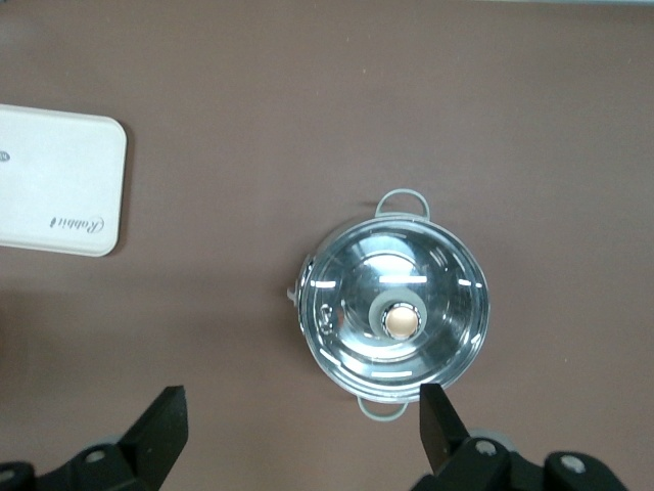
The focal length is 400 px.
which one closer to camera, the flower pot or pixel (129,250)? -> I can't answer that: there isn't a flower pot in the photo.
